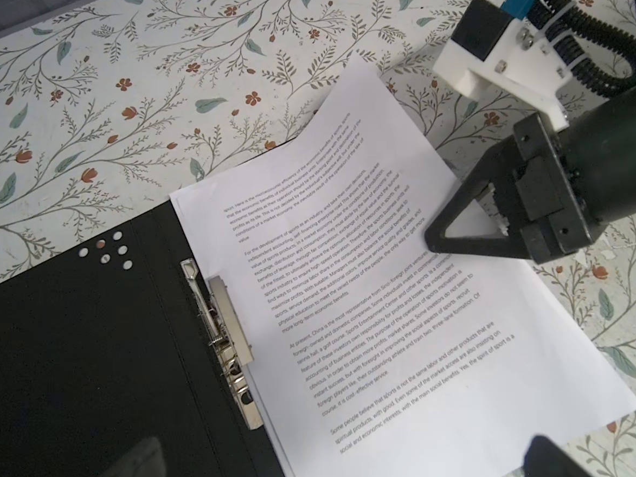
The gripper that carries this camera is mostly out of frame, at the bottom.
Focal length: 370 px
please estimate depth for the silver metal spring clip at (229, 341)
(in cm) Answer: Around 27.5 centimetres.
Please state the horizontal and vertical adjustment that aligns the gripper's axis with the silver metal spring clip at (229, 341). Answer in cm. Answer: To center the silver metal spring clip at (229, 341) on the tool axis, the gripper moves 8.2 centimetres to the left and 9.4 centimetres down.
